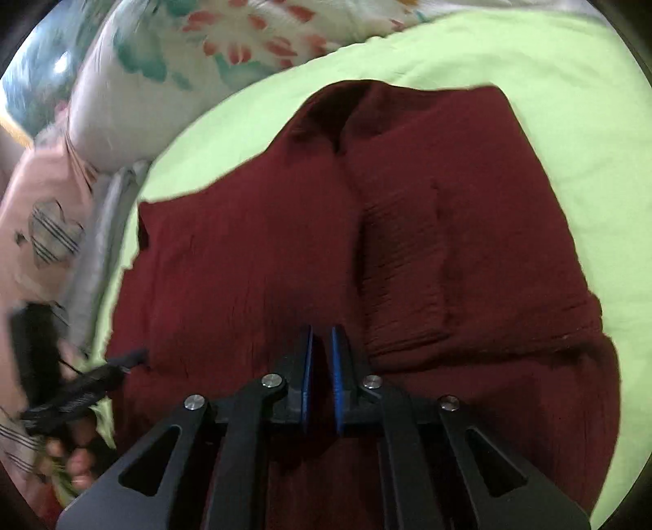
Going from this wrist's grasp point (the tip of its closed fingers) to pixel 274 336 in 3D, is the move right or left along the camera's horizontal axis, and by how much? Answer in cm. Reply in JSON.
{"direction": "left", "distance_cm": 2.4}

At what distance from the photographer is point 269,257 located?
13.1cm

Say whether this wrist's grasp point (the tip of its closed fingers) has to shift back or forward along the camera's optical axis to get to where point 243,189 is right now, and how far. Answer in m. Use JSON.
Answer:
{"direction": "forward", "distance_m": 0.039}

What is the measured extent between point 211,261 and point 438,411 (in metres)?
0.152

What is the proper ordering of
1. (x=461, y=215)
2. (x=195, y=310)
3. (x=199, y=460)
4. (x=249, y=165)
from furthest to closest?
(x=249, y=165)
(x=195, y=310)
(x=461, y=215)
(x=199, y=460)

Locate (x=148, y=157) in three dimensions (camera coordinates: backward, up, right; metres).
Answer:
(-0.455, 0.271, -0.422)

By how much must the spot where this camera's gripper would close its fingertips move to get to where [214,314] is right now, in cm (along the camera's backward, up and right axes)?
(-0.5, 1.0, -6.4)

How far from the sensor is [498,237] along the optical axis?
8.6 cm

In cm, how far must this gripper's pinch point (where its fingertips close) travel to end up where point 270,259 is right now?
5.0

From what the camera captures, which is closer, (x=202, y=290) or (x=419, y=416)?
(x=419, y=416)

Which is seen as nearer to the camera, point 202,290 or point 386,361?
point 386,361

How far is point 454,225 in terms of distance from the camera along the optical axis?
0.097m

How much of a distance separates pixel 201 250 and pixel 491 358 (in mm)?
184

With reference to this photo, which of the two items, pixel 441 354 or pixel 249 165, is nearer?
pixel 441 354

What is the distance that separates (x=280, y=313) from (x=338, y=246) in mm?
42

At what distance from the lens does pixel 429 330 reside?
0.086 meters

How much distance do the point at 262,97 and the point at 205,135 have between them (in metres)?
0.119

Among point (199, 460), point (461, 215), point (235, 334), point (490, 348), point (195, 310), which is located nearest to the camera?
point (199, 460)

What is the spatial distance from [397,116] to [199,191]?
0.191m

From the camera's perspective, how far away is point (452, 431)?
0.053 m

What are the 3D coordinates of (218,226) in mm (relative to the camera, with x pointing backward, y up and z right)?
(-167, 31, -75)

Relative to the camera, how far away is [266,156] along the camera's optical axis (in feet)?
0.560

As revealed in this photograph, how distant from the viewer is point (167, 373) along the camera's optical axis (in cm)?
14.8

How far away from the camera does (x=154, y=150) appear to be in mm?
438

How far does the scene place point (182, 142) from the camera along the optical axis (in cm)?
38.1

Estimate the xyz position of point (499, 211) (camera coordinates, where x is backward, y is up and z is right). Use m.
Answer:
(-0.088, 0.025, 0.078)

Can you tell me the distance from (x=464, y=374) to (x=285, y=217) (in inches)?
4.55
